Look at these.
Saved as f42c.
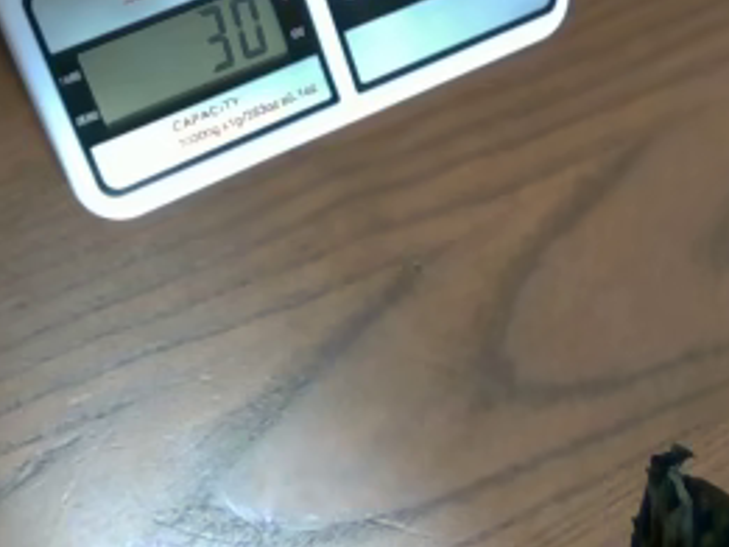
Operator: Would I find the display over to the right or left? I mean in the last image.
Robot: left
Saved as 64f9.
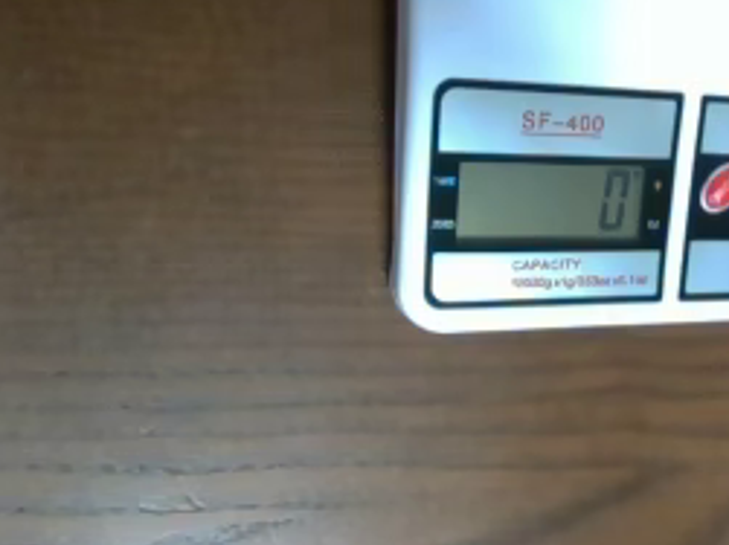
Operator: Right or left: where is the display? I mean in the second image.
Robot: right
